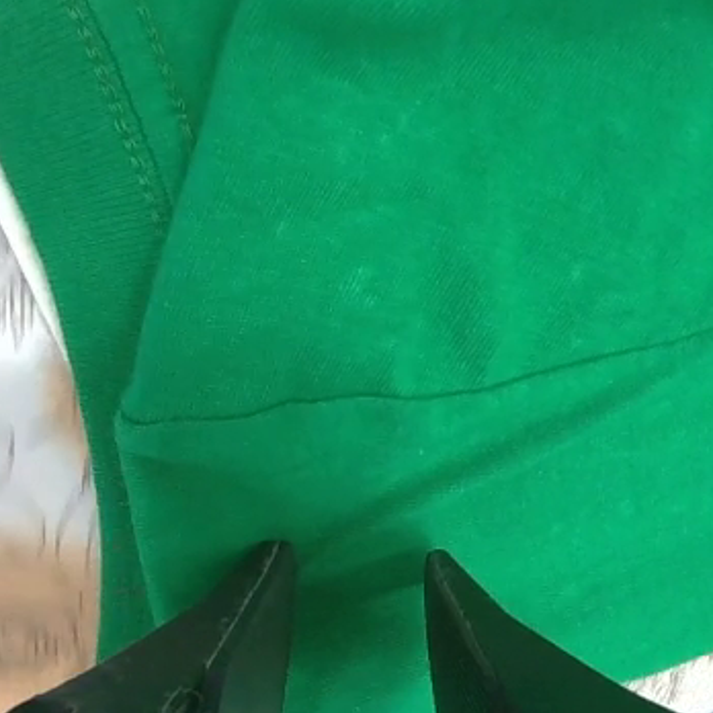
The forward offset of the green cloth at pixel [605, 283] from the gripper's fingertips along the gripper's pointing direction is 22 mm.
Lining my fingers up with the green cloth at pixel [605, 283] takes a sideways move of 40 mm to the right.
